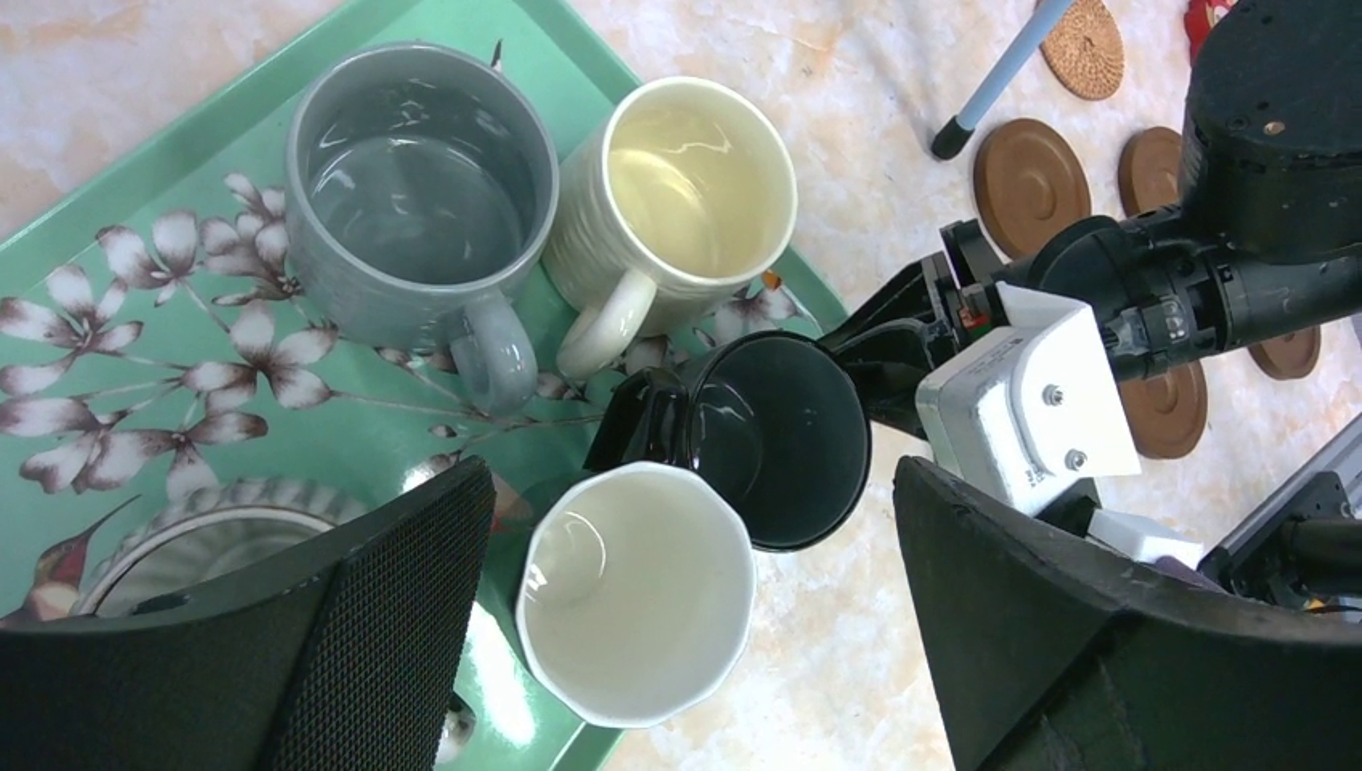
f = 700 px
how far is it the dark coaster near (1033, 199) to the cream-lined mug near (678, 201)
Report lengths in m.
0.289 m.

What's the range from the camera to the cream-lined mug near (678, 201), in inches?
14.3 in.

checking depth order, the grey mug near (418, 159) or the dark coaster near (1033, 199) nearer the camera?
The grey mug.

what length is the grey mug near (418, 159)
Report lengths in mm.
116 mm.

